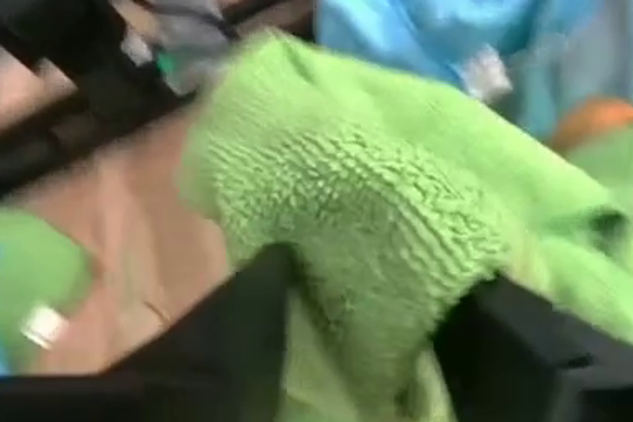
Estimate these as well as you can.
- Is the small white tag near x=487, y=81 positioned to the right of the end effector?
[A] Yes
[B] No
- A
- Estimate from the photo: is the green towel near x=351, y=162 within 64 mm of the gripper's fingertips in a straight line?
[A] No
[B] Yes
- B
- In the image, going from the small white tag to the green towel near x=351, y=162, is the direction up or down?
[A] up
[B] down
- B
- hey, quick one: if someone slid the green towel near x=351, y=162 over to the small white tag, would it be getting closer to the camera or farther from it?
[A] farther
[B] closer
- A
